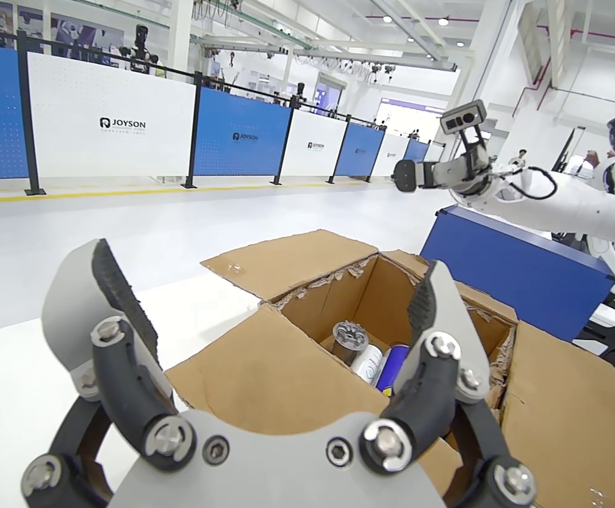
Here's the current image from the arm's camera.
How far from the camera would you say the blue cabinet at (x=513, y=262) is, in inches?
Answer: Approx. 46.7 inches
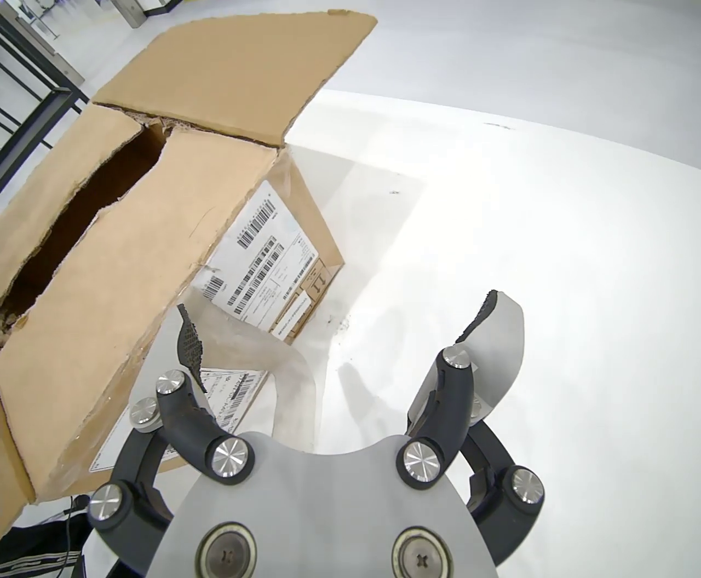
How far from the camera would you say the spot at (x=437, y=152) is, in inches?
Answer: Approx. 12.2 inches
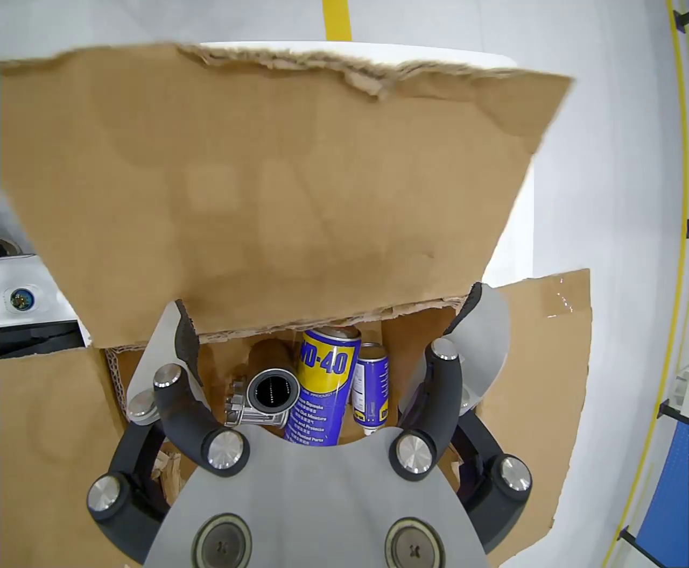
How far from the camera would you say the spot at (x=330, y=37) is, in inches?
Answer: Approx. 34.0 inches
